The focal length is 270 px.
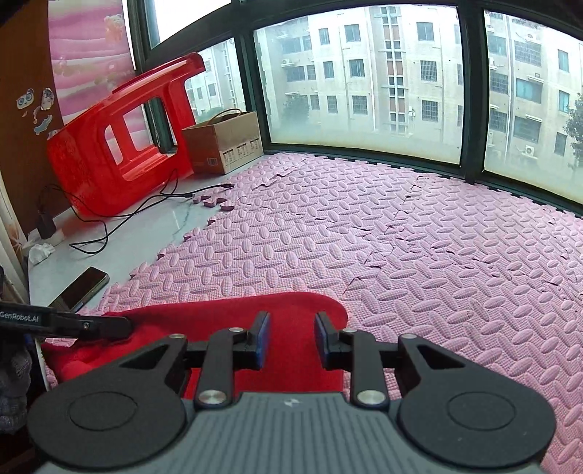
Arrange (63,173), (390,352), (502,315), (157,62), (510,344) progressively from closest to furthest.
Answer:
(390,352), (510,344), (502,315), (63,173), (157,62)

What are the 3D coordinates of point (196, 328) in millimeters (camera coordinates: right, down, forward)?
(-70, 56, 187)

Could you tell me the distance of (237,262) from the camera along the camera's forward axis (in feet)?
1.135

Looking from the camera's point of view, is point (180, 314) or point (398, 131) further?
point (398, 131)

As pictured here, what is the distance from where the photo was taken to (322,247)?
350 mm

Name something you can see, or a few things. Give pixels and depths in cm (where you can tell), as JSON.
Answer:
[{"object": "bare white ledge", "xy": [146, 233], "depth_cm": 47.5}, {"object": "cardboard box", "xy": [226, 142], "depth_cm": 65.6}, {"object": "phone", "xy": [82, 288], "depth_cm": 33.9}, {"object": "dark-framed window", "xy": [364, 91]}, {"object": "tipped red plastic stool", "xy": [120, 146], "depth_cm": 81.3}]

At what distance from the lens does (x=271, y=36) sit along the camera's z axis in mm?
579

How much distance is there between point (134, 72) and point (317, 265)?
1230 millimetres

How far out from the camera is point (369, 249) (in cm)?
33.3

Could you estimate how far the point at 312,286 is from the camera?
0.960 ft

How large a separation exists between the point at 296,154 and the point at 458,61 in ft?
1.611

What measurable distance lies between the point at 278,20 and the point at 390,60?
0.315 meters

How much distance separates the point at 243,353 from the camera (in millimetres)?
90

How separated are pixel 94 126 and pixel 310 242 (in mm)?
570

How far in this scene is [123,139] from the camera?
816mm

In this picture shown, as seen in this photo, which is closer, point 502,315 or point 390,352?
point 390,352

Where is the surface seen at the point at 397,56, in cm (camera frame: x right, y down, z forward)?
(23.7, -43.5, 45.2)

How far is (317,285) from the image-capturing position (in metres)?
0.291
